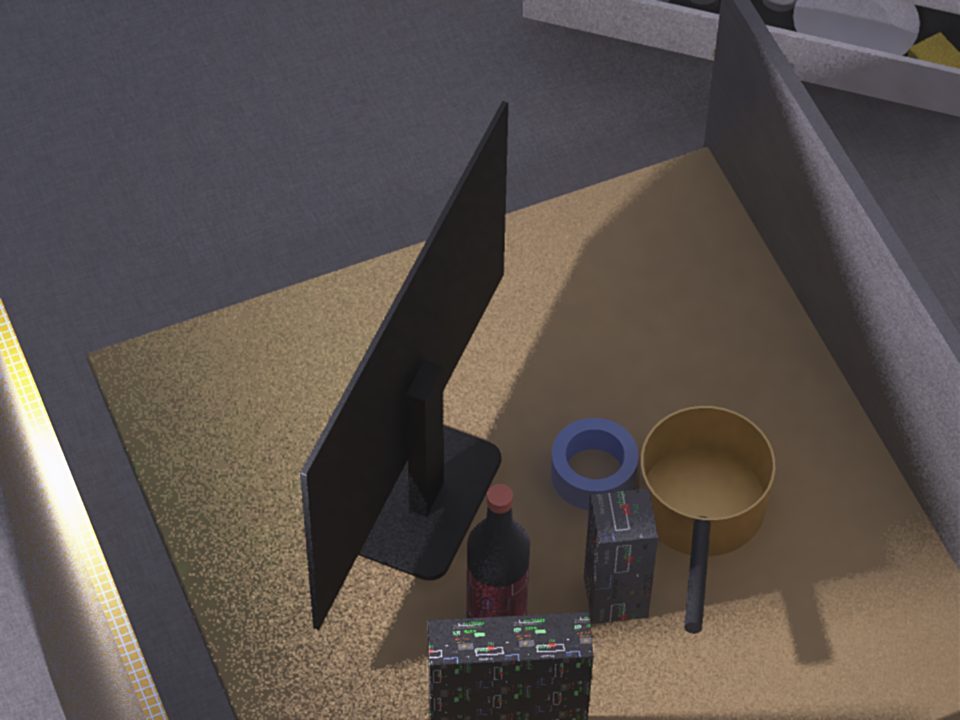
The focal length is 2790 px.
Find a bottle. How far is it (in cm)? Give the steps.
Pixel: (498, 561)
Opposite edges: (467, 550), (529, 551)
Size in the image = sqrt((529 - 467)^2 + (551 - 550)^2) = 62 px
Actual size ≈ 7.4 cm
Depth = focal length * actual size / size in the image = 2790 * 7.4 / 62 = 333.0 cm
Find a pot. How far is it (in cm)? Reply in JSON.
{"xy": [706, 488], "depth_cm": 360.8}
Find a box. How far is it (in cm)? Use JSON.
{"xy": [620, 555], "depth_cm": 336.4}
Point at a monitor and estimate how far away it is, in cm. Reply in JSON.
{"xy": [393, 405], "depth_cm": 332.1}
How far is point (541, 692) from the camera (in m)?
3.244
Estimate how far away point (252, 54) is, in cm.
509.8
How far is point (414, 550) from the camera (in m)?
3.546
